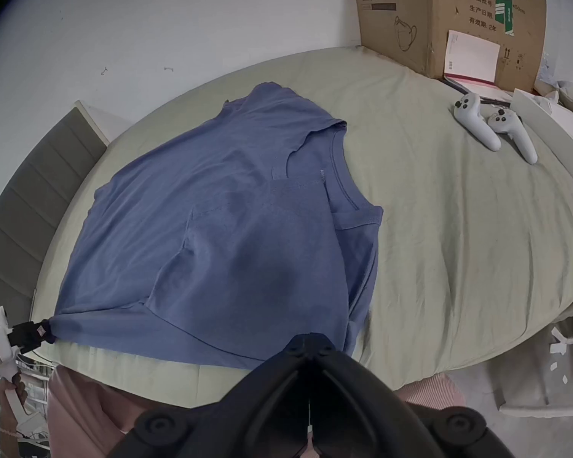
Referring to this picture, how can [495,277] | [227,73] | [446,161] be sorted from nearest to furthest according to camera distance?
[495,277], [446,161], [227,73]

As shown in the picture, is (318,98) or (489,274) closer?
(489,274)

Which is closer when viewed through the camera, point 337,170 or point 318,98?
point 337,170

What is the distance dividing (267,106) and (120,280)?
0.412m

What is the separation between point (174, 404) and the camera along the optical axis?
0.487 feet

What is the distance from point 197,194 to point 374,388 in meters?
0.312

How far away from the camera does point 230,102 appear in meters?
0.472

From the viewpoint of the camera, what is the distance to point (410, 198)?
0.209m

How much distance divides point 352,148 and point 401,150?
0.067 meters

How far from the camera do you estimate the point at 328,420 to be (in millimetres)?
65

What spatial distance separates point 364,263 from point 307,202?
89 millimetres

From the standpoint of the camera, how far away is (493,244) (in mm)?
152

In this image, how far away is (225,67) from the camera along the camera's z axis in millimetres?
853

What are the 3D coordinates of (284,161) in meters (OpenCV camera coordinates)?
(-0.004, -0.093, 0.289)

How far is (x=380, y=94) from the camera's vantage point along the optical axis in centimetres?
36.6

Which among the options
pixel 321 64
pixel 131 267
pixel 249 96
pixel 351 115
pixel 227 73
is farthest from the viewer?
pixel 227 73

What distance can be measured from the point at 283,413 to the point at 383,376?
4.38 inches

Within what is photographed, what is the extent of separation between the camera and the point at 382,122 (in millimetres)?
303

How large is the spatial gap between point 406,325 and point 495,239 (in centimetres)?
14.0

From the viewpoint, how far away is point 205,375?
0.163m

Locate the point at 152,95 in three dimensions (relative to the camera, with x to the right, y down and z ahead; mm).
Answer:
(-724, -718, 881)

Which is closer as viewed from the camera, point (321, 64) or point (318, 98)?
point (318, 98)

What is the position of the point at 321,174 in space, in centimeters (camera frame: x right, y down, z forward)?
(4.2, -6.6, 25.6)
